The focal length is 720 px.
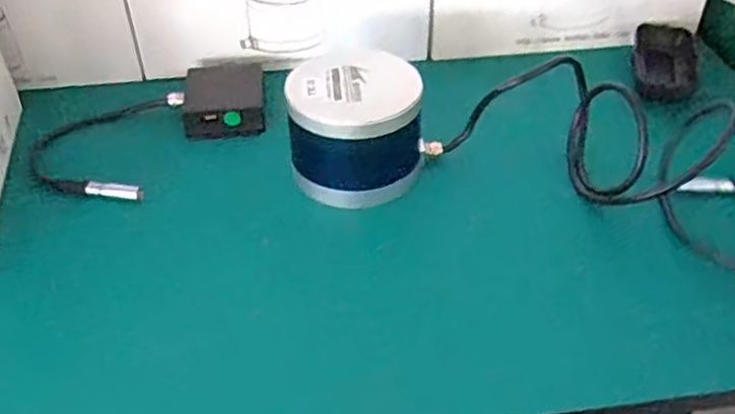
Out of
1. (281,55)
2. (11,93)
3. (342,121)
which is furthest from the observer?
(281,55)

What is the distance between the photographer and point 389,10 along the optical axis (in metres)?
0.656

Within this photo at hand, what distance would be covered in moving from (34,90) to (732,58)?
2.131 ft

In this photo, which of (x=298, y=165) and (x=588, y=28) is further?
(x=588, y=28)

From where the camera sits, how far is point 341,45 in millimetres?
669

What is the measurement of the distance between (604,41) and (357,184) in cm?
32.7

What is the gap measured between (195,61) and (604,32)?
393mm

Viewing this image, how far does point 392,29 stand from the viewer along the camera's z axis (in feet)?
2.195

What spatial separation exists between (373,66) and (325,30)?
143 millimetres

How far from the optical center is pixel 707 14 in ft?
2.320

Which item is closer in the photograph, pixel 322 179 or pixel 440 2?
pixel 322 179

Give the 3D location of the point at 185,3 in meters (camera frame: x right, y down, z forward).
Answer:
(-0.159, -0.177, 0.625)

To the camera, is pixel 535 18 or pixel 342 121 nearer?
pixel 342 121

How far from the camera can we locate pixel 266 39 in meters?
0.654

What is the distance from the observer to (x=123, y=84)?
2.173 ft

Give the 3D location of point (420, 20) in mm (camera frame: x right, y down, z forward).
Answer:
(49, -173, 666)

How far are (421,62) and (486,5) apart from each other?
81mm

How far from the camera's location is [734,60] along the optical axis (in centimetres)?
68.6

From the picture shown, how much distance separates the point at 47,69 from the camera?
0.639m

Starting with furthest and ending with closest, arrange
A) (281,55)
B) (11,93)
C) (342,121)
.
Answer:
(281,55)
(11,93)
(342,121)

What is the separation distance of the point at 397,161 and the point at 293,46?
18.8 cm

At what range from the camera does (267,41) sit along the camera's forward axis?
25.82 inches

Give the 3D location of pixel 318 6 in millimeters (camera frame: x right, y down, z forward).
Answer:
(-44, -180, 644)
